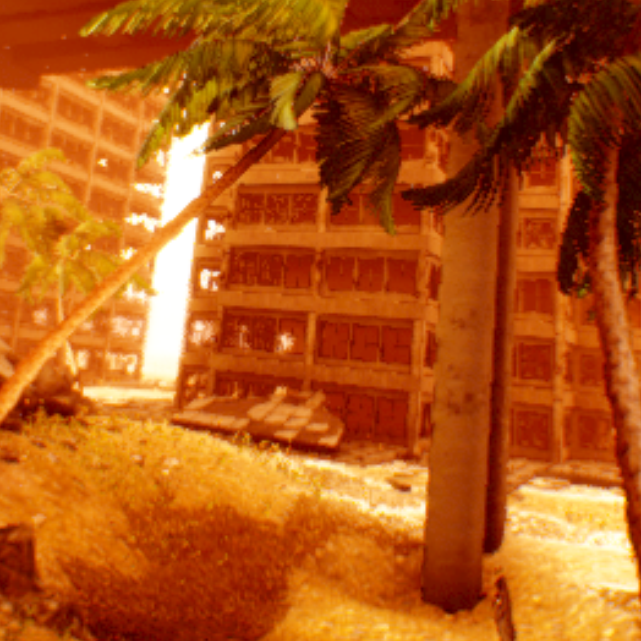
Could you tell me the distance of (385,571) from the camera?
68.2 ft

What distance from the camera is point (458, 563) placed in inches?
757

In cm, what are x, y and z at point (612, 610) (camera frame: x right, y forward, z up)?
(628, 1862, -608)

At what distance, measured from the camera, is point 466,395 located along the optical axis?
63.7 ft

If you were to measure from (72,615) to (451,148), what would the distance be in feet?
47.3

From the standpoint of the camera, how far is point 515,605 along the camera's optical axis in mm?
19774

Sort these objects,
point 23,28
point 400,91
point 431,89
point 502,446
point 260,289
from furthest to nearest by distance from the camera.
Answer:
point 260,289
point 23,28
point 502,446
point 431,89
point 400,91

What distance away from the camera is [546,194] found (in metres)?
37.5

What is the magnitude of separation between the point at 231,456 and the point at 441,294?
7.41 metres

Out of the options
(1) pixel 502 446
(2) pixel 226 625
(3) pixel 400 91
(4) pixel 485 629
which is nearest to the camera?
(3) pixel 400 91

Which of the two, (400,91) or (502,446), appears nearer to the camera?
(400,91)

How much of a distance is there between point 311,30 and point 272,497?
13.7 m

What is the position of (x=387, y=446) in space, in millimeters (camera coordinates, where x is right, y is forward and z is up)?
(2683, 33747, -4917)

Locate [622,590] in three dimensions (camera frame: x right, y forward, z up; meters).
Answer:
(6.73, 19.23, -5.87)

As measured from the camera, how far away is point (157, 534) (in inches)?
691

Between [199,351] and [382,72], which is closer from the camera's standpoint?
[382,72]

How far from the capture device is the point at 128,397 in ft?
159

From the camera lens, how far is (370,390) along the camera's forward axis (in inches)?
1372

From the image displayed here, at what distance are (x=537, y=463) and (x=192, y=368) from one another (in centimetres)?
1889

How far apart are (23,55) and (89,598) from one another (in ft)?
95.8

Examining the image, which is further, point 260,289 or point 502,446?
point 260,289

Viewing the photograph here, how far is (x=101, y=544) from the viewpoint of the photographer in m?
15.4

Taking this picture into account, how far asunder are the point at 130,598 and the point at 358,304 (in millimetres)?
22024
